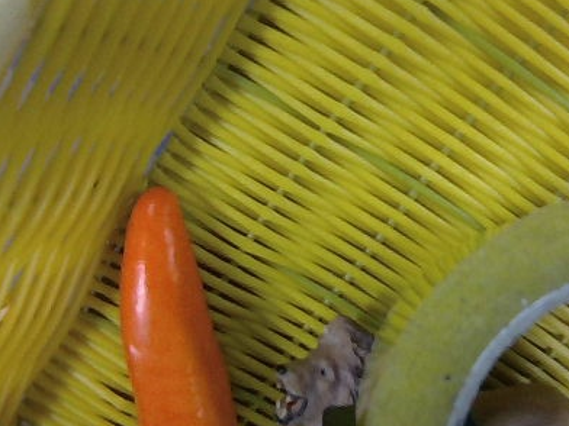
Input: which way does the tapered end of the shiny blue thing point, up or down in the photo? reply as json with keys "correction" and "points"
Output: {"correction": "the shiny tapered thing is orange, not blue", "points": "up"}
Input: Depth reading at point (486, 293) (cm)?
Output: Approximately 12.4 centimetres.
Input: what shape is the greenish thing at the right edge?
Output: curved, like part of a ring
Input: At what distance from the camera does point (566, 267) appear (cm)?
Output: Approximately 12.2 centimetres.
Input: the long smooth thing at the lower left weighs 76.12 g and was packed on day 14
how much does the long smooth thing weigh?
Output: 76.12 g
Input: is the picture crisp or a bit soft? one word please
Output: soft
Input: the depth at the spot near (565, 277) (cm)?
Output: Approximately 12.2 centimetres.
